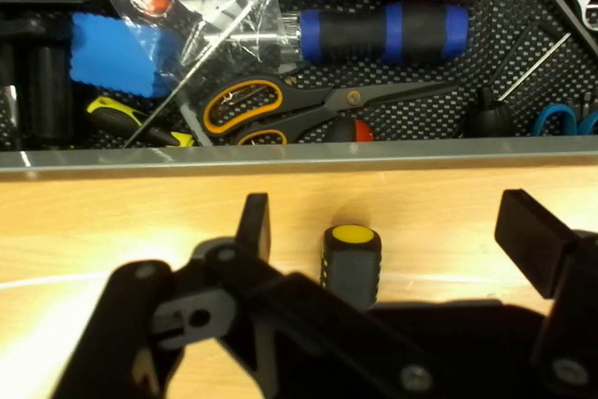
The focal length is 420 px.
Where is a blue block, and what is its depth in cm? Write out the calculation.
Location: (118, 66)
Edges: (114, 89), (128, 25)
Size in pixels = √((128 - 114)² + (89 - 25)²) = 66 px
Real size ≈ 5.4 cm
Depth = focal length × real size / size in pixels = 420 × 5.4 / 66 = 34.4 cm
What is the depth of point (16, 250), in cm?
25.1
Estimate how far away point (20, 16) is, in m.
0.332
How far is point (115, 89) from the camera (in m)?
0.355
